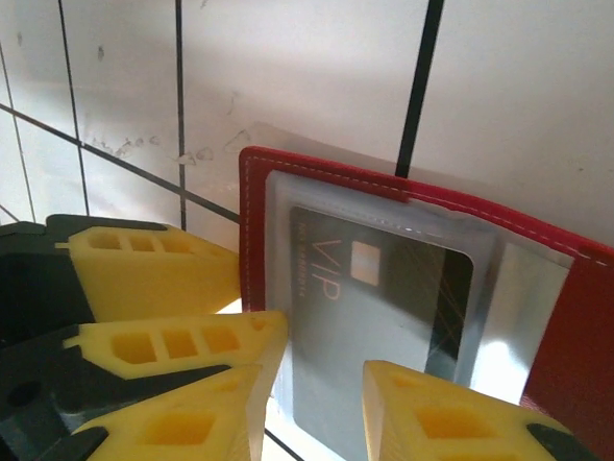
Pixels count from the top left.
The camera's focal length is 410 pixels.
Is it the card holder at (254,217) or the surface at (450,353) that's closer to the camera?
The surface at (450,353)

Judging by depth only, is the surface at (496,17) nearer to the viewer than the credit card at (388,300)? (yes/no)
Yes

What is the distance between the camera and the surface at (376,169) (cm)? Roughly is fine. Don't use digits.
Twelve centimetres

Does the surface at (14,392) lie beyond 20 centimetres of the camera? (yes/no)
No

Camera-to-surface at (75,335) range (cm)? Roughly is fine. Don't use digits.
Ten centimetres

